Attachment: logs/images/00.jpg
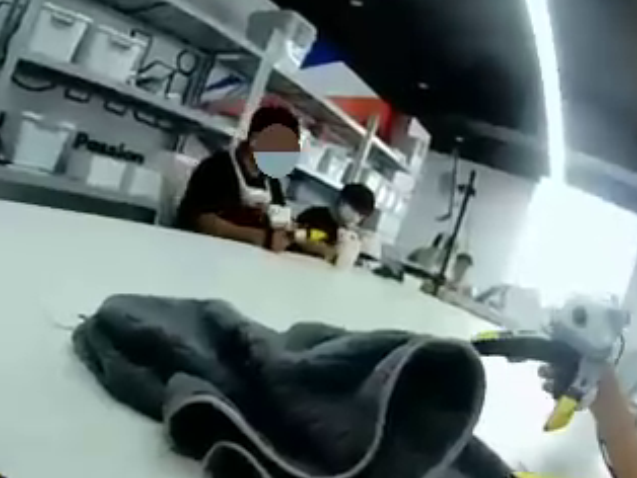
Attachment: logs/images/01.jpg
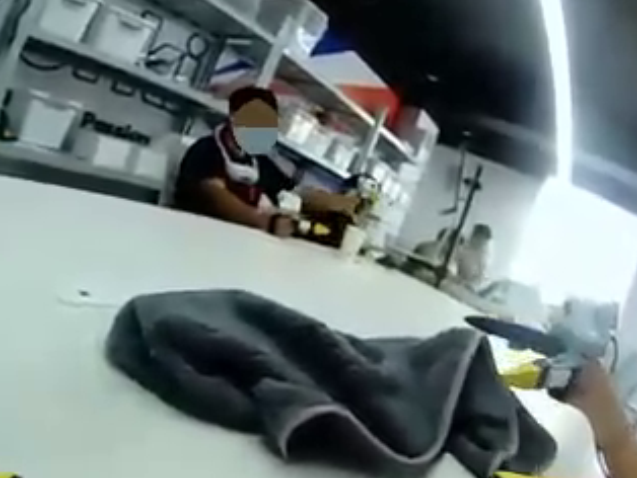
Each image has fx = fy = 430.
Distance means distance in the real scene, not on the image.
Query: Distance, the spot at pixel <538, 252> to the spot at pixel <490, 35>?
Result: 3.41 meters
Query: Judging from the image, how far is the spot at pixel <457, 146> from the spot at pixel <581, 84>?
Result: 2.72 meters
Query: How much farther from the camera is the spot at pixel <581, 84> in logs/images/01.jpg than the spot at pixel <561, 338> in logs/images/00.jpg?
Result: 2.79 meters
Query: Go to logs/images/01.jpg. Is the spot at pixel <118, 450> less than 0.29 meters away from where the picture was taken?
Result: Yes
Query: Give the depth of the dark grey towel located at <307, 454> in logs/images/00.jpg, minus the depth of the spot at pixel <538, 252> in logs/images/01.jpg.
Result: -5.29 meters
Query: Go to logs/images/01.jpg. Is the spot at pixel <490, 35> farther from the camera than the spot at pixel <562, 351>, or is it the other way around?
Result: The spot at pixel <490, 35>
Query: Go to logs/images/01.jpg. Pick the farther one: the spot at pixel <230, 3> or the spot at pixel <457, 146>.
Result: The spot at pixel <457, 146>
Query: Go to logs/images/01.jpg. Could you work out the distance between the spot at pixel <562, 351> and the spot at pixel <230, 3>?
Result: 3.27 meters
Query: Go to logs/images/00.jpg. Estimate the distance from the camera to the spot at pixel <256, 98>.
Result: 2.63 meters
